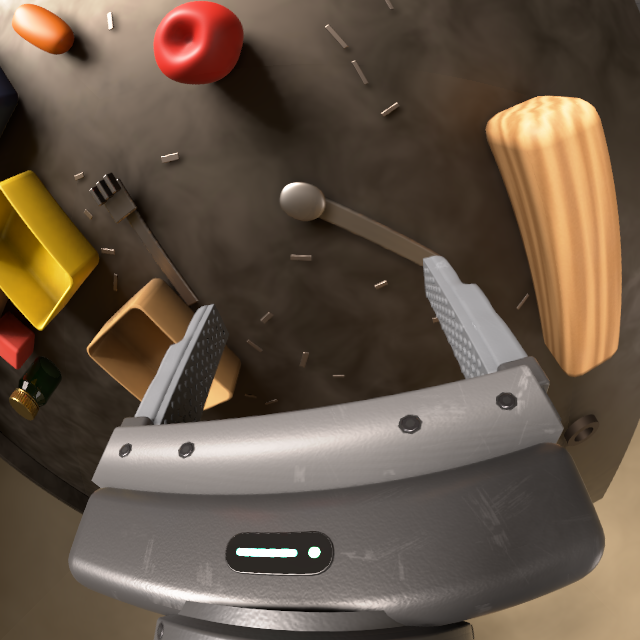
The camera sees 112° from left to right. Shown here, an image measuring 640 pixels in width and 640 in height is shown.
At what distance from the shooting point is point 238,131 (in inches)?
8.19

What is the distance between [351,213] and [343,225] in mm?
12

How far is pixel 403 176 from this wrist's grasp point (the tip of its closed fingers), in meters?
0.138

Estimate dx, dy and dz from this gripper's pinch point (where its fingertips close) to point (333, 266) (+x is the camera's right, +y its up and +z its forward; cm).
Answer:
(1.2, 3.5, 12.0)

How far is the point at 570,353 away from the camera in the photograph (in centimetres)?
23.9

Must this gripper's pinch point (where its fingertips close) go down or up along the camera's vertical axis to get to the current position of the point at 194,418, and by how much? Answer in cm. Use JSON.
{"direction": "down", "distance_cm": 4.9}

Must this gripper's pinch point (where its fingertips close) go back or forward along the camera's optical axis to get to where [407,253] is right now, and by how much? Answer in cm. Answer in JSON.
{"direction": "forward", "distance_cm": 10.4}

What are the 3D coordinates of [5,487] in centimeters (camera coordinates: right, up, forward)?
(-119.0, -63.4, 69.8)

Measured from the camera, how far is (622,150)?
18.4cm

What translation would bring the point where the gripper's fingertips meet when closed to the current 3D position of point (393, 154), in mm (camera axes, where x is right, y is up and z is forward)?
(55, 113, 63)

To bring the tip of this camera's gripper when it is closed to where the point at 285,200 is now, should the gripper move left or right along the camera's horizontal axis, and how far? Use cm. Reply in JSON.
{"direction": "left", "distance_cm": 2.5}

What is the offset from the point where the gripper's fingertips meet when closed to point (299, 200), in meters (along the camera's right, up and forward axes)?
(-0.014, 0.077, 0.073)

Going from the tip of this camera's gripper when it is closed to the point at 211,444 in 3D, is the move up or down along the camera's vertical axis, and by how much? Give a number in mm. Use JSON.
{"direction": "down", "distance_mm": 39}

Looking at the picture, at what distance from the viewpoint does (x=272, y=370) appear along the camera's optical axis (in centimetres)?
34.7

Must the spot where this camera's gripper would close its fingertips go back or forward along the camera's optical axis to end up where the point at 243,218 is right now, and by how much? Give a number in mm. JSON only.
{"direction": "forward", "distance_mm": 95}

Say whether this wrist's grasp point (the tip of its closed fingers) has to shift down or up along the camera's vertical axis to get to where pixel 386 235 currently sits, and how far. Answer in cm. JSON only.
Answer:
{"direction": "up", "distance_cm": 5.7}

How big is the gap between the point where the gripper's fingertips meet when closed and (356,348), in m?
0.181

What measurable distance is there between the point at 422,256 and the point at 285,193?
0.122 m

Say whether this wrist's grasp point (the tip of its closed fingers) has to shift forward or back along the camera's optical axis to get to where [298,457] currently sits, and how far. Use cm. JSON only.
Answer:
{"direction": "back", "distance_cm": 9.4}

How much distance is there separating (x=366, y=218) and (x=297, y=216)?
5.3 centimetres
